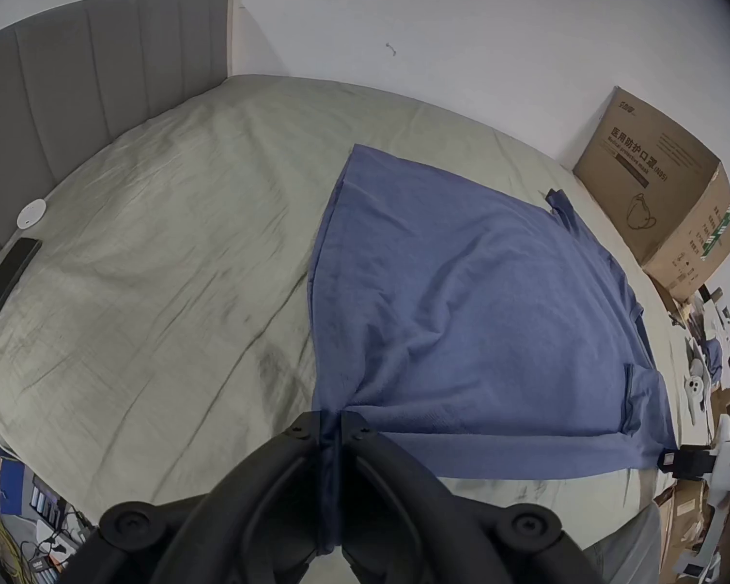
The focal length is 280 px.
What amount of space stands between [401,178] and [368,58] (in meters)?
0.752

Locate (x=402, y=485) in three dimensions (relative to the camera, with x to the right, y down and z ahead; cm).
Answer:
(1.2, 5.2, 6.2)

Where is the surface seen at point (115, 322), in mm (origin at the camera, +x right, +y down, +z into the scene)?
(-219, 27, 174)

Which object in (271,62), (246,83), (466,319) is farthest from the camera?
(271,62)

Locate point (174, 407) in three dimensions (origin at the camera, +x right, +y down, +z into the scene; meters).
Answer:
(-0.135, 0.085, 0.155)

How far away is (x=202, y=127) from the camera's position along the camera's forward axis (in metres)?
0.412

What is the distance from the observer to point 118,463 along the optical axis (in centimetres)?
11.5

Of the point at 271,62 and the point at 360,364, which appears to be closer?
the point at 360,364

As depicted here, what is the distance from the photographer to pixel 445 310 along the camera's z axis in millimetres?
254

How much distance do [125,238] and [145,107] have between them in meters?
0.500

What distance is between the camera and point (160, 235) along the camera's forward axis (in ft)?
0.792

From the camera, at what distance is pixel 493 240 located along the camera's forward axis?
14.03 inches

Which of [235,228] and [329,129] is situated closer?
[235,228]

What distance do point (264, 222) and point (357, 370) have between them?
7.53 inches

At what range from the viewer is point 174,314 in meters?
0.196

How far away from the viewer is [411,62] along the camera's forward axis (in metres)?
0.756

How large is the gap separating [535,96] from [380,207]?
1035 mm

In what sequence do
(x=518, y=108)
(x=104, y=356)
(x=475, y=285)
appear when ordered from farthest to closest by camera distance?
1. (x=518, y=108)
2. (x=475, y=285)
3. (x=104, y=356)

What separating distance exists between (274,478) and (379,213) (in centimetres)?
30.8

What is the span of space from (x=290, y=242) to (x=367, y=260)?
0.081 m

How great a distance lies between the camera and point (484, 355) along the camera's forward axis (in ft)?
0.776

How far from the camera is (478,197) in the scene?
0.423 metres

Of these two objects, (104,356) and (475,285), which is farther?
(475,285)
